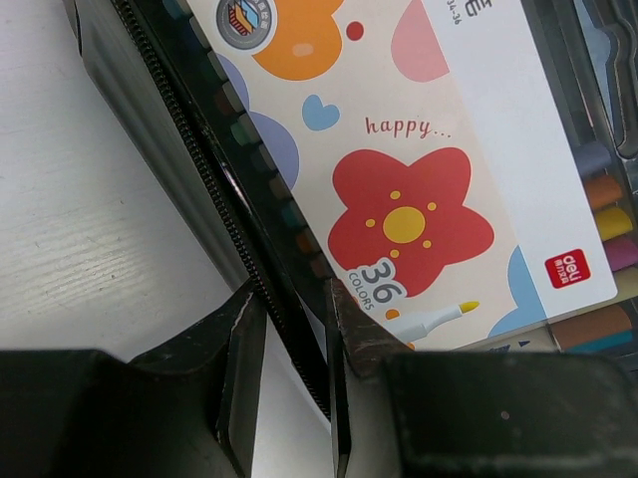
To bring the marker case at (420, 199) to the luggage at (169, 119), should the robot move it toward the left or the right side of the image?
Answer: left
Which way in the image, up or down, should the robot move the marker case at (420, 199) to put it at the luggage at (169, 119)?
Answer: up
